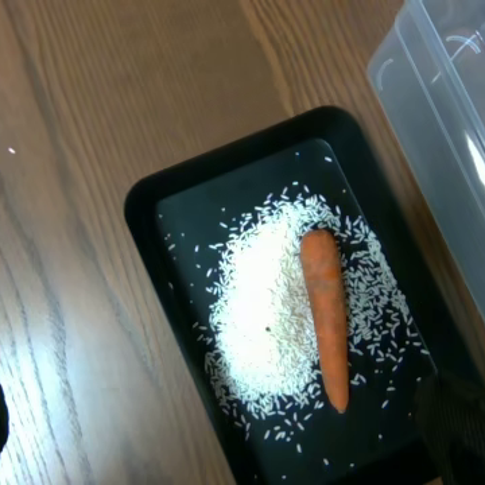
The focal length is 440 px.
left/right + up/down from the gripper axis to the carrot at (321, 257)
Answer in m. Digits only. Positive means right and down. 0.083, 0.081
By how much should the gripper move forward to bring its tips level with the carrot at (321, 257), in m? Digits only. 0.217
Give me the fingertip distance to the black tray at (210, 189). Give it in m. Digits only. 0.270
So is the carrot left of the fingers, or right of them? right
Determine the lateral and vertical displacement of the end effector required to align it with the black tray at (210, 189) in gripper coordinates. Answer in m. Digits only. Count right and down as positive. 0.001, 0.044
